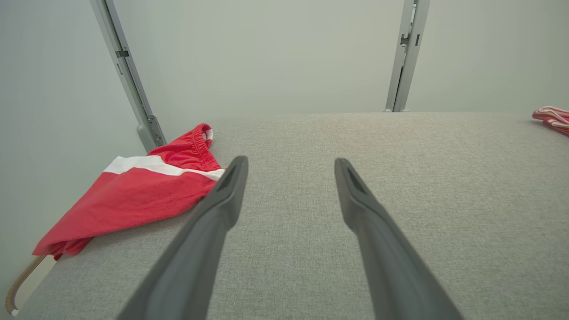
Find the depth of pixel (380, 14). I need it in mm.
It's 688 millimeters away.
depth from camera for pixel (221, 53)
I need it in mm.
Looks like 781 millimeters.
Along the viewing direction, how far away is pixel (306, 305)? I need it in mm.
I'd say 180 millimeters.
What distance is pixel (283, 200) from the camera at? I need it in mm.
268 millimeters, roughly.
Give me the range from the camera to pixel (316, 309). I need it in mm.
It's 178 millimeters away.
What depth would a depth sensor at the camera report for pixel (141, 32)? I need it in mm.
Maybe 755 millimeters.
